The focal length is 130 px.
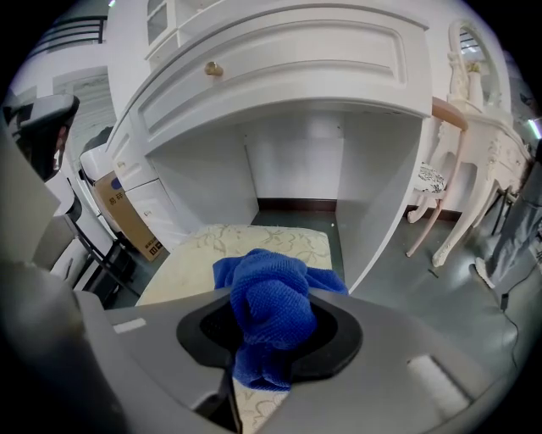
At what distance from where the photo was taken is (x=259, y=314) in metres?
0.06

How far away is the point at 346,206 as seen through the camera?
0.57 m

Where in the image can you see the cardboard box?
(127, 214)

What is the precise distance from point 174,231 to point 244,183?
489 millimetres

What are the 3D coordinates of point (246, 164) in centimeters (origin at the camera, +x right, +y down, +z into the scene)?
(-16.3, -36.0, 79.1)

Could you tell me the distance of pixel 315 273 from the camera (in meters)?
0.10

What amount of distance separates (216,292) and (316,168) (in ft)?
2.64

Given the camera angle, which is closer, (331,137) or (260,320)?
(260,320)

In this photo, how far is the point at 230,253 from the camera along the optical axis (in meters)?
0.16

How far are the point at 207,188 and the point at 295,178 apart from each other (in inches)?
21.45

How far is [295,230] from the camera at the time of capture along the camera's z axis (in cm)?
18.3

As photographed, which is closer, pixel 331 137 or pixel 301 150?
pixel 331 137

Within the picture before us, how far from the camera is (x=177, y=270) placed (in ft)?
0.48

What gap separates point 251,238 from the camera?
0.572ft

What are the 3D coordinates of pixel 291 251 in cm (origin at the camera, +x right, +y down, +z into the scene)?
(2.4, 3.8, 14.9)

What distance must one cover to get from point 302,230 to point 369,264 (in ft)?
0.92

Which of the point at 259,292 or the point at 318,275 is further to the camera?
the point at 318,275

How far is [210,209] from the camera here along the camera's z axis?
523 millimetres
